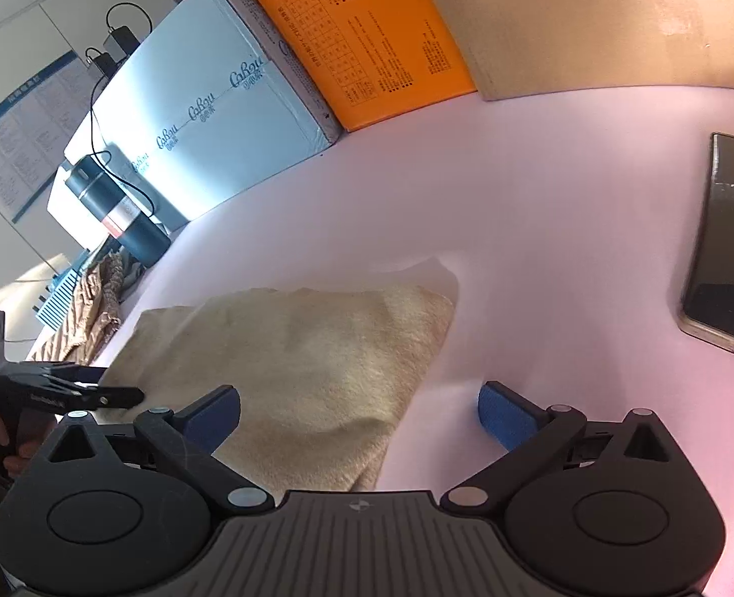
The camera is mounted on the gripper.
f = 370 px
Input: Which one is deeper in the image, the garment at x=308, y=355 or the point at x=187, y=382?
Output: Of the point at x=187, y=382 and the garment at x=308, y=355, the one sitting further away is the point at x=187, y=382.
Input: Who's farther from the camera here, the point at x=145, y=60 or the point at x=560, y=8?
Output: Between the point at x=145, y=60 and the point at x=560, y=8, the greater distance from the camera belongs to the point at x=145, y=60.
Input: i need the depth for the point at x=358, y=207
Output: The depth at the point at x=358, y=207 is 302 mm.
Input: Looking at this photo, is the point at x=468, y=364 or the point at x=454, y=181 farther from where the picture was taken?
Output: Given the point at x=468, y=364 and the point at x=454, y=181, the farther one from the lens is the point at x=454, y=181.
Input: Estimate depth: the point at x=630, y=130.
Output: The depth of the point at x=630, y=130 is 197 mm.
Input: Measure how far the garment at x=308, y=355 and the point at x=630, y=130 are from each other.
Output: A straight line from the garment at x=308, y=355 to the point at x=630, y=130 would be 264 mm long.
